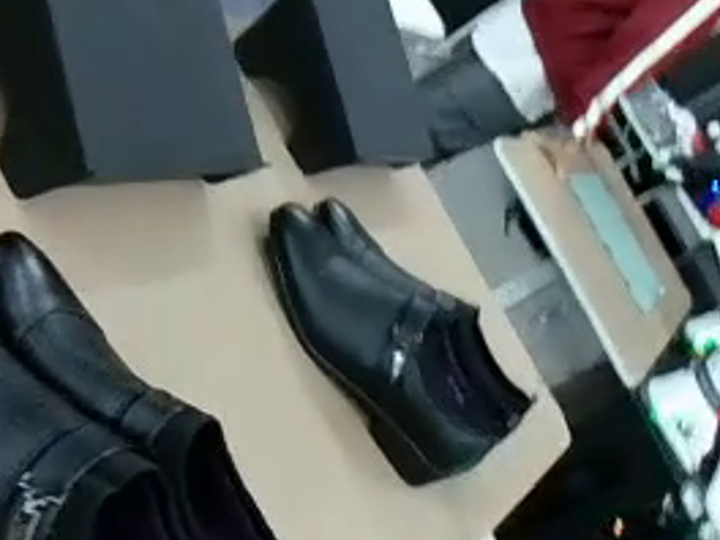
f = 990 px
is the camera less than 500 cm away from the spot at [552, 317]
Yep.

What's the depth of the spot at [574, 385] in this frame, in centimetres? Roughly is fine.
192 cm.

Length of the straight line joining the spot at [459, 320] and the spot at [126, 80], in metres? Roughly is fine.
0.35 m.

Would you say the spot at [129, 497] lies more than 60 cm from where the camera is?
Nope.

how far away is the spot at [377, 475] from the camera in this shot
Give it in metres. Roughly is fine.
0.78 m.

